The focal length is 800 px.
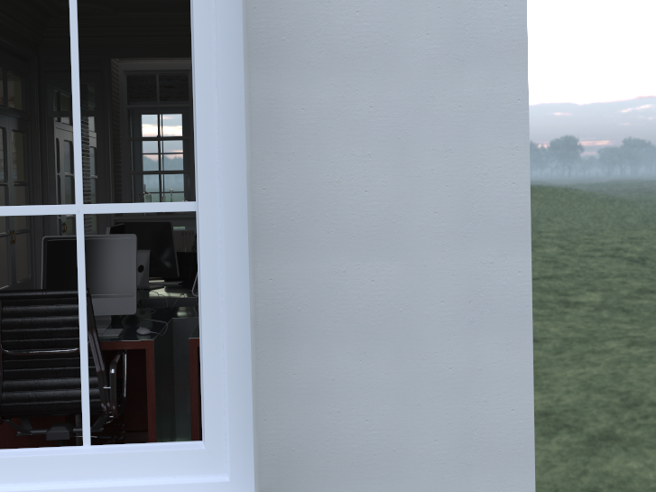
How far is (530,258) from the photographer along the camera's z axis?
2022 mm

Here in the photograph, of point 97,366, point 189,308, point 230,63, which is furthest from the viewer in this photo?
point 189,308

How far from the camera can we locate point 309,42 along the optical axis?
195 cm

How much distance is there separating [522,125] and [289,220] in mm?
632

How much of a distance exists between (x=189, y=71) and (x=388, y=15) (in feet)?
19.7

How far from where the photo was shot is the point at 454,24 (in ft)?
6.46

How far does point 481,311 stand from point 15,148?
5.74 m

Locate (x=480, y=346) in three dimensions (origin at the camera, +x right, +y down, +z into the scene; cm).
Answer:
(39, 25, 203)

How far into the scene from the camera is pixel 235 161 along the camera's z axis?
72.0 inches

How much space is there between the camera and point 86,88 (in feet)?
24.0

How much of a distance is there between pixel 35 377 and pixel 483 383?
2.36 metres

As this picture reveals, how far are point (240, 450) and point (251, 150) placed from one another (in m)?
0.71

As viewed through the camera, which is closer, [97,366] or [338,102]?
[338,102]

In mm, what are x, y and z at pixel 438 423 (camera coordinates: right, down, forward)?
(281, 448, 2040)

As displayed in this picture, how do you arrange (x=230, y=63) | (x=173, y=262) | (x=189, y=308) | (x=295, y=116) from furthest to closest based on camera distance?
(x=173, y=262)
(x=189, y=308)
(x=295, y=116)
(x=230, y=63)

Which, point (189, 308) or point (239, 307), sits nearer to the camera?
point (239, 307)

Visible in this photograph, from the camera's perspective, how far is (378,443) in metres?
2.03

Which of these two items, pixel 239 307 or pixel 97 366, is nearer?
pixel 239 307

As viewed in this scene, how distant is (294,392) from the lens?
2015mm

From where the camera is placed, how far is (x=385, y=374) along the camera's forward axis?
2023 mm

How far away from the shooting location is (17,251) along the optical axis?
6814 millimetres

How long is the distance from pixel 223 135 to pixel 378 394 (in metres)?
0.75

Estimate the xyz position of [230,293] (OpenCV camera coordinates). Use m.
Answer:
(-0.22, 0.11, 1.85)
